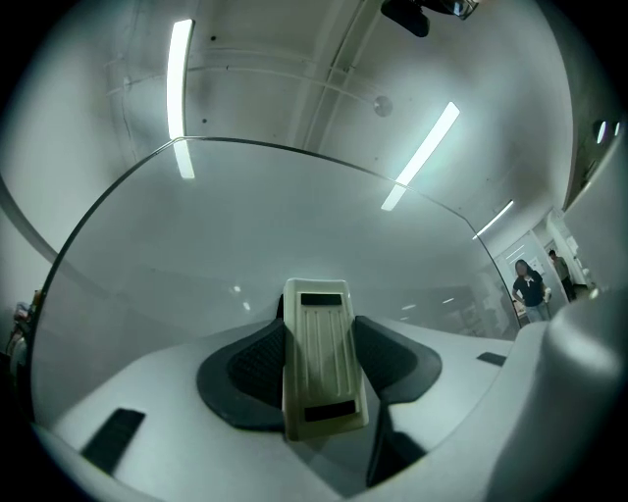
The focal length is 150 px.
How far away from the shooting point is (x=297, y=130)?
5.324 ft

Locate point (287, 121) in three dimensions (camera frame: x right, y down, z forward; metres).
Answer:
(-0.377, -1.735, 1.614)

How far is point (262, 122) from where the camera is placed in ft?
5.176

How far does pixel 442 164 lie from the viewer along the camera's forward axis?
212.9 cm

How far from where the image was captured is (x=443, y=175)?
2.307 m

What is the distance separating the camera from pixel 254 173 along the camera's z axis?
25.2 cm

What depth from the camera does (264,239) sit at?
17.1 centimetres

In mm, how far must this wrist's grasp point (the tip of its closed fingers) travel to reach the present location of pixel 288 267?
71

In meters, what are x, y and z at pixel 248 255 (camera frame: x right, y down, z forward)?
(-0.073, 0.007, 0.153)

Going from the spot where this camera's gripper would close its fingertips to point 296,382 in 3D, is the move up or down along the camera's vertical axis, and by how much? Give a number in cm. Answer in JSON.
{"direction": "down", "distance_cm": 3.1}

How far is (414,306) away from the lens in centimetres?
17.9

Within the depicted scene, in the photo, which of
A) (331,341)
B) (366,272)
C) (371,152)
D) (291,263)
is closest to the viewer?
(331,341)

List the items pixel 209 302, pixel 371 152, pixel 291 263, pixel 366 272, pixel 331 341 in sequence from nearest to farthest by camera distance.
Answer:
pixel 331 341 < pixel 209 302 < pixel 291 263 < pixel 366 272 < pixel 371 152

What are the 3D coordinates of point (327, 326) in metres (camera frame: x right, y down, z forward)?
(0.008, 0.053, 0.095)

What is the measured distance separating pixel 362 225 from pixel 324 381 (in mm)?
228

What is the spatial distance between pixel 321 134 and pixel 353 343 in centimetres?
228.0

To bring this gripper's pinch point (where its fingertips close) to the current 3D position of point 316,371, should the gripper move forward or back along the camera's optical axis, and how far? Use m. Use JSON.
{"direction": "back", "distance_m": 0.031}

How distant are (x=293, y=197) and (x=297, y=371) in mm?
230

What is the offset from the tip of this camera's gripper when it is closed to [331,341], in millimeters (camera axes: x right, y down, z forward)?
(2, 9, -19)

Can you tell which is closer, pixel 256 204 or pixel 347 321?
pixel 347 321

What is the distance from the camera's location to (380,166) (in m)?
2.347

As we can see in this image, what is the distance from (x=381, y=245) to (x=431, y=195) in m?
3.766

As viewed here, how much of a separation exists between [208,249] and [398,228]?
0.327m

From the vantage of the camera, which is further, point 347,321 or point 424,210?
point 424,210

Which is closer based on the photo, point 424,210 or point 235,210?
point 235,210

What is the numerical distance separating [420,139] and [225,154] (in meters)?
3.017

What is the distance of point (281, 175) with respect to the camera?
26.9 centimetres
